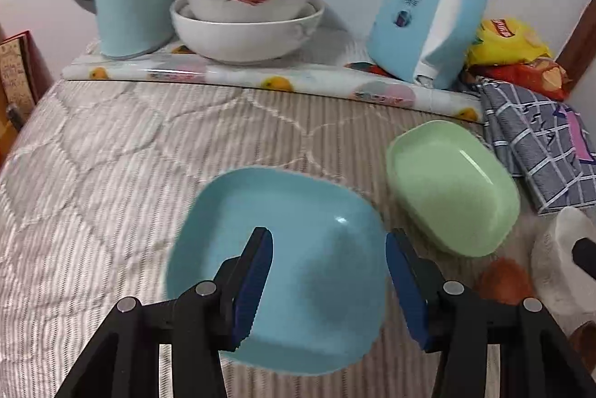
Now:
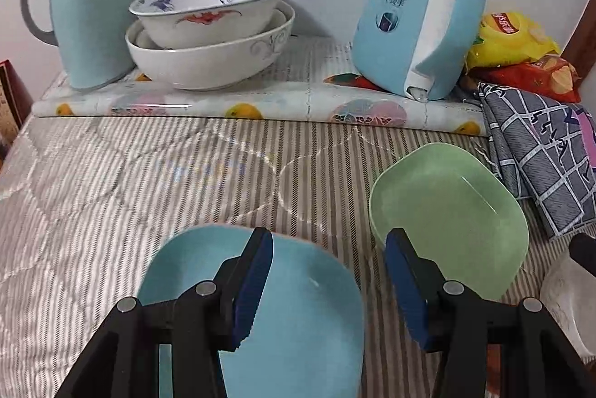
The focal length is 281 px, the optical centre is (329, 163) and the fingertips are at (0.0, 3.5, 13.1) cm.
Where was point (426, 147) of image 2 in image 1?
[433, 122]
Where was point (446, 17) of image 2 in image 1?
[452, 19]
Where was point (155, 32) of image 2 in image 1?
[200, 8]
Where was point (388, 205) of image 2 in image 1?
[400, 169]
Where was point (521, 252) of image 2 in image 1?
[512, 218]
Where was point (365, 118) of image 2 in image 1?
[381, 97]
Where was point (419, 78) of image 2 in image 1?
[427, 68]
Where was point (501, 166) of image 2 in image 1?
[495, 146]
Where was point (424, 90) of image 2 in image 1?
[430, 79]
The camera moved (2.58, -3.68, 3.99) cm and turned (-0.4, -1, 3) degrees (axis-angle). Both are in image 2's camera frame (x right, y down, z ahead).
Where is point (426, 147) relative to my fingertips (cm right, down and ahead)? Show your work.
In image 1: (433, 122)
Lens distortion: small
With the camera's turn undone = (433, 122) rotated by (0.4, 1, -3) degrees = (436, 114)
Parallax in y = 114 - 147 = -33 px
Pixels from centre = 114 - 163 = -49 px
Depth = (focal length * move down - pixels from centre * move ahead) / parallax = (281 * (-3.68) - (-49) * 3.99) / (-33) = (-1034.08 - (-195.51)) / (-33) = -838.57 / (-33) = 25.4 cm
Right of the camera ≈ 9.1 cm
Down from the camera ≈ -1.5 cm
From the fingertips = (right, down, depth) - fingertips = (9.1, -1.5, 25.4) - (0.0, 3.5, 13.1) = (9.1, -5.0, 12.3) cm
Between the fingers? no
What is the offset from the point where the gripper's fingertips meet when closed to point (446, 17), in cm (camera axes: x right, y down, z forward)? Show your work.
In image 1: (452, 19)
Lens distortion: too large to triangulate
Estimated depth ≈ 20.8 cm
Right of the camera ≈ 10.3 cm
Down from the camera ≈ -12.8 cm
From the fingertips = (right, down, depth) - fingertips = (10.3, -12.8, 20.8) - (0.0, 3.5, 13.1) = (10.3, -16.3, 7.7) cm
Between the fingers? no
